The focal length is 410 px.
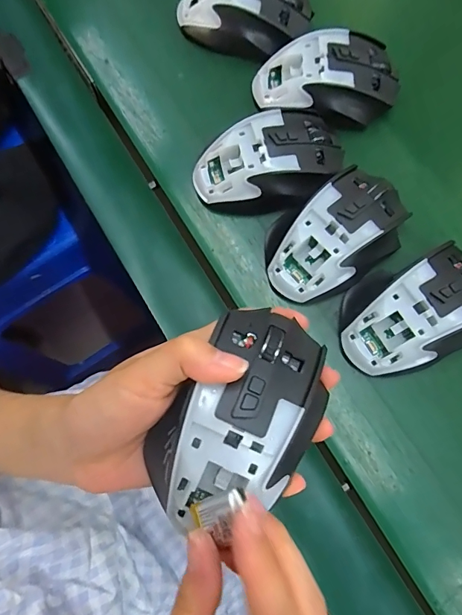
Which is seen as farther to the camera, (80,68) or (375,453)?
(80,68)

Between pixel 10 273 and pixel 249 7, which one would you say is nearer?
pixel 249 7

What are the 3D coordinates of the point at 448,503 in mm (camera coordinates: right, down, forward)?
(148, 133, 281)

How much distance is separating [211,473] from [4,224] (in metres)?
0.452

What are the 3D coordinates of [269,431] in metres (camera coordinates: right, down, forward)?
(0.017, 0.056, 0.188)

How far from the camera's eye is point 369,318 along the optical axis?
0.942ft

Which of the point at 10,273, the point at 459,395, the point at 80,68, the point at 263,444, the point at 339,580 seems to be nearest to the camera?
the point at 263,444

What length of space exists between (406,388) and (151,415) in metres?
0.199

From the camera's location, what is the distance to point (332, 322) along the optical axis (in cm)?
30.9

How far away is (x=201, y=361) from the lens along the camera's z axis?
183mm

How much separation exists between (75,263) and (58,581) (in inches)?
16.40

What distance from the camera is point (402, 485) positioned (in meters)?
0.283

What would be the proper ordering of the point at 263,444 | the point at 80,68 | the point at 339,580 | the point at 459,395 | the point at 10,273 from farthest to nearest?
the point at 10,273
the point at 80,68
the point at 459,395
the point at 339,580
the point at 263,444

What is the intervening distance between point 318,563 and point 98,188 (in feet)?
1.043

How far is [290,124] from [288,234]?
0.294 feet

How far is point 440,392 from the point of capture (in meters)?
0.299

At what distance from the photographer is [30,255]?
1.763ft

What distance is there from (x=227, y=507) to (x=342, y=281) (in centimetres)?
18.0

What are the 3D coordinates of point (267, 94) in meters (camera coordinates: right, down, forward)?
(0.030, -0.177, 0.345)

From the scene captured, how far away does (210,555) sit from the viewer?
16.9cm

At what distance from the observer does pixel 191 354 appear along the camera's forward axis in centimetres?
18.3

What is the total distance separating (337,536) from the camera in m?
0.271

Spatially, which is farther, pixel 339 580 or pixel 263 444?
pixel 339 580
